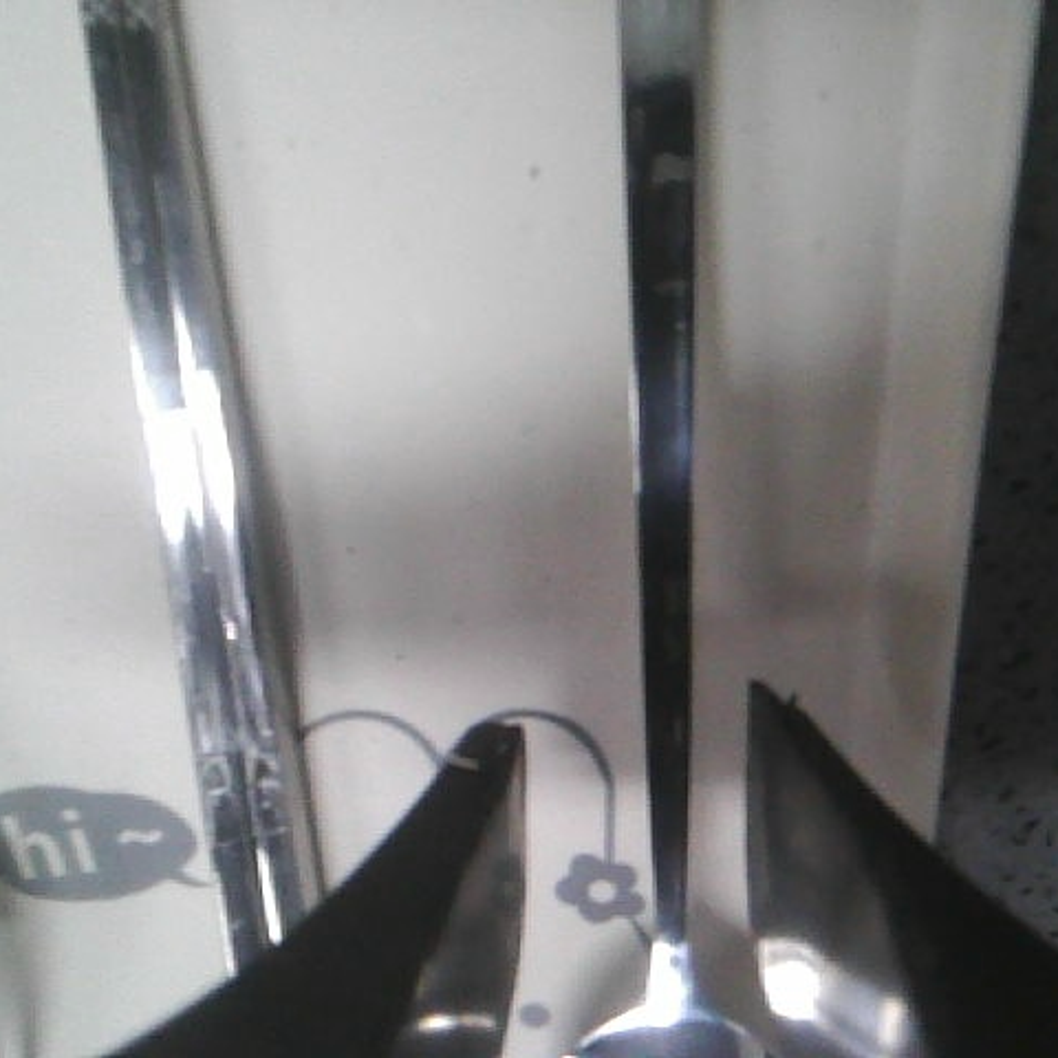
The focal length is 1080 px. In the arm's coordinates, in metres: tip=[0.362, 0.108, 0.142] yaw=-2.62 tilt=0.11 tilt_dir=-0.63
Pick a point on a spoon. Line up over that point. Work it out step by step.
Spoon: pixel (675, 1023)
Where the gripper would land: (655, 697)
Gap right in the picture ~ 0.001 m
Gap up in the picture ~ -0.048 m
Picture right, in the arm's axes = (cos(yaw), sin(yaw)) = (cos(-2.62), sin(-2.62)) = (-0.867, -0.498)
Picture up, in the arm's axes = (-sin(yaw), cos(yaw)) = (0.498, -0.867)
Move = gap right * picture right + gap up * picture up = 0.001 * (-0.867, -0.498) + (-0.048) * (0.498, -0.867) = (-0.025, 0.041) m
New position = tip + move = (0.362, 0.108) + (-0.025, 0.041) = (0.337, 0.149) m
Distance to move = sqrt((-0.025)**2 + 0.041**2) = 0.048 m
Lined up to begin with (within 0.02 m)? 0.048 >= 0.02, so no
